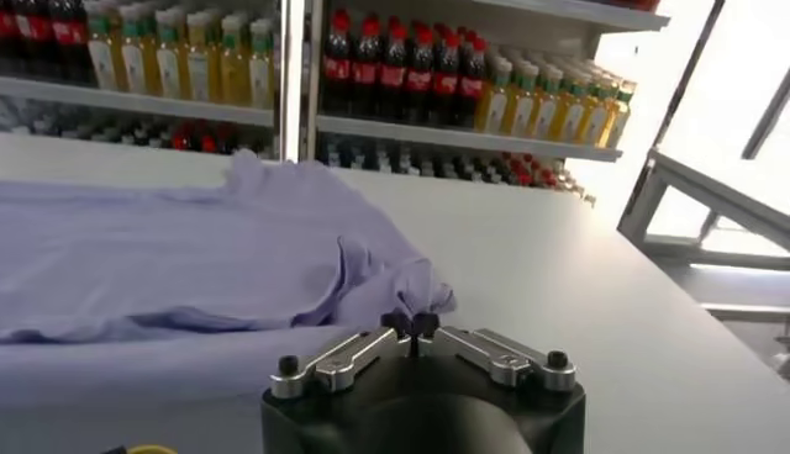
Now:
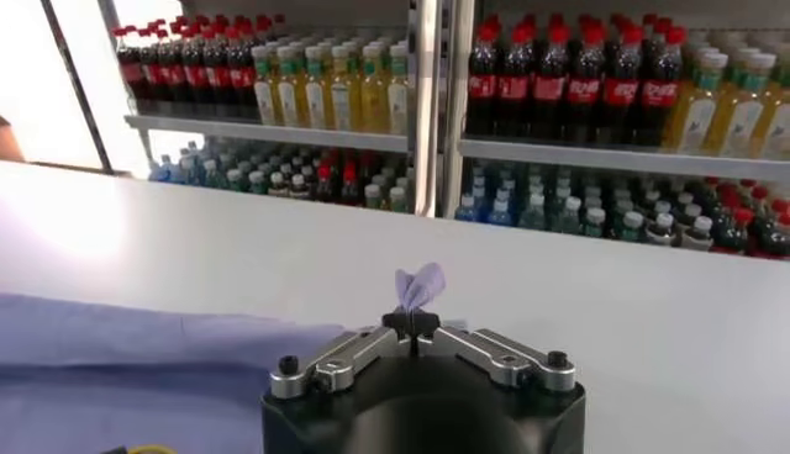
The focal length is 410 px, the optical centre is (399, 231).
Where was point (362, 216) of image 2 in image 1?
[264, 164]
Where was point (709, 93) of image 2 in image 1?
[502, 89]
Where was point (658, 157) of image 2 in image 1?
[472, 136]
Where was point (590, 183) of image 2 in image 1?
[425, 158]
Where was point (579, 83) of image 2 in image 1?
[415, 73]
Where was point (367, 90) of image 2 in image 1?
[226, 63]
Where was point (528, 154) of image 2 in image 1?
[377, 131]
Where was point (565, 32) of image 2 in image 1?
[403, 32]
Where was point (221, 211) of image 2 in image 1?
[120, 160]
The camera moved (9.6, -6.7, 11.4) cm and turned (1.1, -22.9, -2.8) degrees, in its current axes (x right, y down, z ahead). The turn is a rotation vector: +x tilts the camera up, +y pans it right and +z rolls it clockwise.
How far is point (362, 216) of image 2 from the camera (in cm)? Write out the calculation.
Same point in image 1: (264, 164)
Lens distortion: small
Without the rotation = (264, 164) rotated by (-1.1, 22.9, 2.8) degrees = (436, 173)
Shift in x = 436 - 362 = 74 px
Pixels from centre = 436 - 399 = 37 px
Depth = (focal length * move right - pixels from centre * move ahead) / shift = (410 * 9.6 - 37 * 11.4) / 74 = (3936 - 421.8) / 74 = 3514.2 / 74 = 47.5 cm
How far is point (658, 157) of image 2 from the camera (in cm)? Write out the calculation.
Same point in image 1: (472, 136)
Lens distortion: small
Without the rotation = (472, 136) rotated by (-1.1, 22.9, 2.8) degrees = (670, 137)
Shift in y = 137 - 157 = -20 px
Pixels from centre = 137 - 231 = -94 px
Depth = (focal length * move down - pixels from centre * move ahead) / shift = (410 * (-6.7) - (-94) * 11.4) / (-20) = (-2747 - (-1071.6)) / (-20) = -1675.4 / (-20) = 83.8 cm
